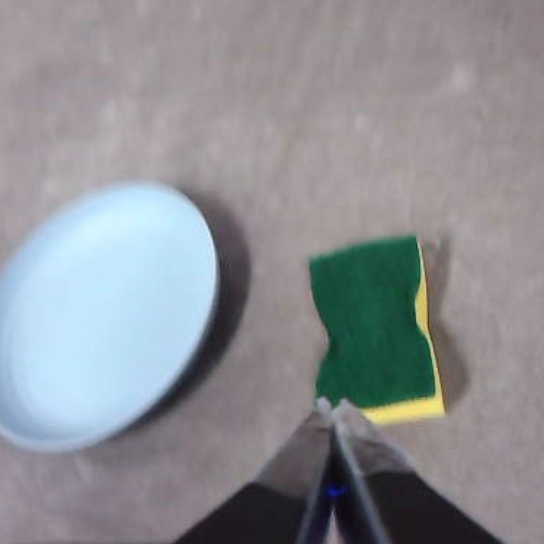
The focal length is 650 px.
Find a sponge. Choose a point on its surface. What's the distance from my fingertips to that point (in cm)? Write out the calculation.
Where the fingertips would meet: pixel (333, 422), depth ≈ 13.4 cm
Sponge: pixel (370, 284), depth ≈ 37.0 cm
Forward = object depth − fingertip depth = 37.0 − 13.4 = 23.6 cm
Right of the fingertips ≈ 2.0 cm
Down from the fingertips ≈ -3.3 cm
Distance = √(forward² + right² + down²) = √(23.6² + 2.0² + (-3.3)²) = 23.9 cm
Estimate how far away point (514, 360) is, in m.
0.36
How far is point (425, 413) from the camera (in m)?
0.35
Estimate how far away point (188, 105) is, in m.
0.55
